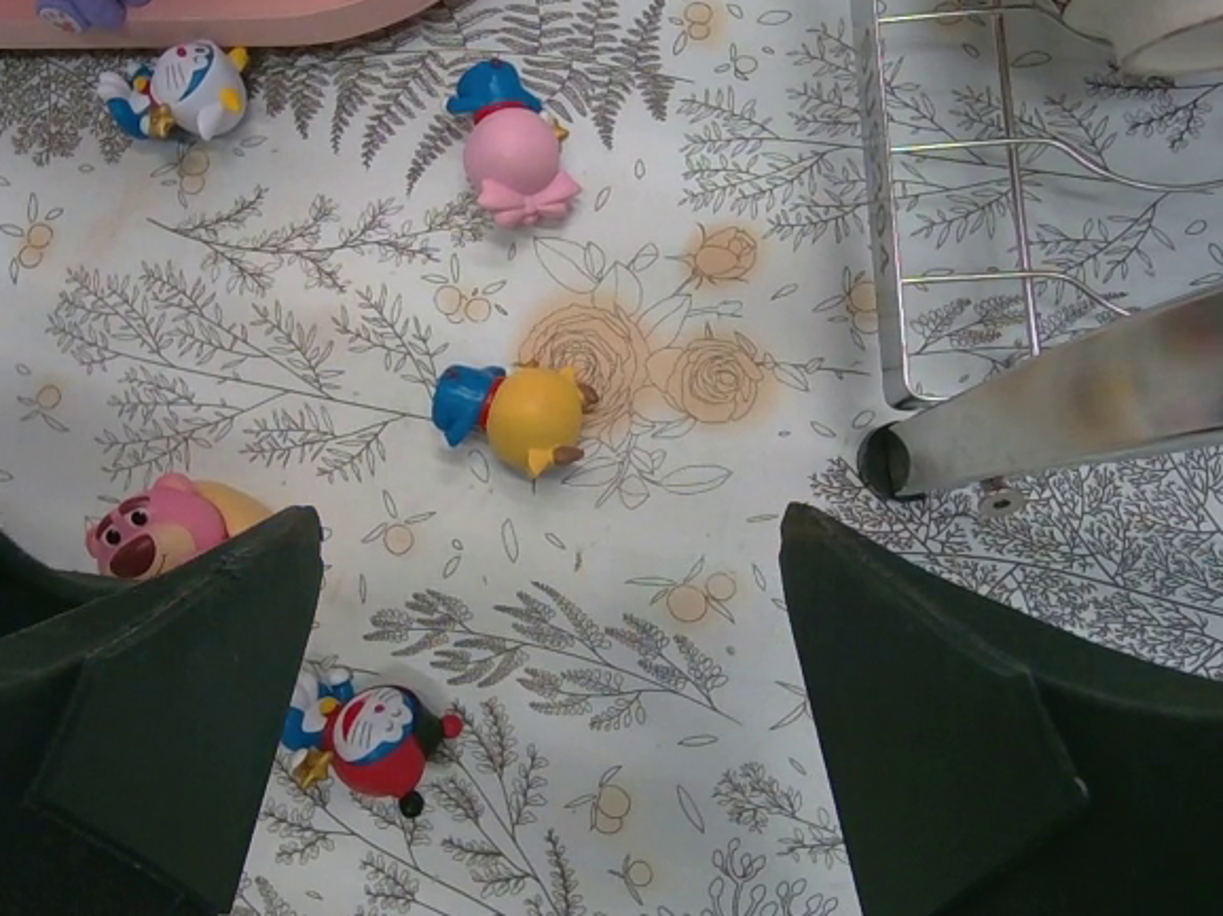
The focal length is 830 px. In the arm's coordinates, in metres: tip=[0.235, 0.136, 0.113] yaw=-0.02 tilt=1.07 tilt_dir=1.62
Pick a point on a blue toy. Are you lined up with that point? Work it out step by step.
Blue toy: pixel (178, 92)
Spot straight below the gripper: (598, 547)
Offset right in the picture: about -0.129 m
Offset up in the picture: about 0.141 m
Picture right, in the arm's axes = (cos(yaw), sin(yaw)) = (cos(-0.02), sin(-0.02)) = (1.000, -0.020)
Picture up, in the arm's axes = (-sin(yaw), cos(yaw)) = (0.020, 1.000)
Move = offset right * picture right + offset up * picture up = -0.129 * (1.000, -0.020) + 0.141 * (0.020, 1.000) = (-0.126, 0.144) m
Target = tip + move = (0.235, 0.136) + (-0.126, 0.144) = (0.109, 0.280) m
Length of the move = sqrt((-0.126)^2 + 0.144^2) = 0.191 m
Lined up (within 0.02 m)? 0.191 >= 0.02, so no
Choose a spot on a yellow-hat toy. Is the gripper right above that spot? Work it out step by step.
Yellow-hat toy: pixel (517, 417)
Spot straight below the gripper: (598, 547)
Offset right in the picture: about -0.020 m
Offset up in the picture: about 0.035 m
Picture right, in the arm's axes = (cos(yaw), sin(yaw)) = (cos(-0.02), sin(-0.02)) = (1.000, -0.020)
Picture up, in the arm's axes = (-sin(yaw), cos(yaw)) = (0.020, 1.000)
Move = offset right * picture right + offset up * picture up = -0.020 * (1.000, -0.020) + 0.035 * (0.020, 1.000) = (-0.019, 0.035) m
Target = tip + move = (0.235, 0.136) + (-0.019, 0.035) = (0.216, 0.171) m
Length of the move = sqrt((-0.019)^2 + 0.035^2) = 0.040 m
Lined up (within 0.02 m)? 0.040 >= 0.02, so no
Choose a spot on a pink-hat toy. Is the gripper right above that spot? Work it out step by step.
Pink-hat toy: pixel (510, 155)
Spot straight below the gripper: (598, 547)
Offset right in the picture: about -0.022 m
Offset up in the picture: about 0.113 m
Picture right, in the arm's axes = (cos(yaw), sin(yaw)) = (cos(-0.02), sin(-0.02)) = (1.000, -0.020)
Picture up, in the arm's axes = (-sin(yaw), cos(yaw)) = (0.020, 1.000)
Move = offset right * picture right + offset up * picture up = -0.022 * (1.000, -0.020) + 0.113 * (0.020, 1.000) = (-0.020, 0.113) m
Target = tip + move = (0.235, 0.136) + (-0.020, 0.113) = (0.215, 0.249) m
Length of the move = sqrt((-0.020)^2 + 0.113^2) = 0.115 m
Lined up (within 0.02 m)? 0.115 >= 0.02, so no
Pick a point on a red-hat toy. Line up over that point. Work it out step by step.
Red-hat toy: pixel (369, 724)
Spot straight below the gripper: (598, 547)
Offset right in the picture: about -0.059 m
Offset up in the picture: about -0.048 m
Picture right, in the arm's axes = (cos(yaw), sin(yaw)) = (cos(-0.02), sin(-0.02)) = (1.000, -0.020)
Picture up, in the arm's axes = (-sin(yaw), cos(yaw)) = (0.020, 1.000)
Move = offset right * picture right + offset up * picture up = -0.059 * (1.000, -0.020) + (-0.048) * (0.020, 1.000) = (-0.060, -0.047) m
Target = tip + move = (0.235, 0.136) + (-0.060, -0.047) = (0.175, 0.089) m
Length of the move = sqrt((-0.060)^2 + (-0.047)^2) = 0.076 m
Already lined up (within 0.02 m)? 0.076 >= 0.02, so no
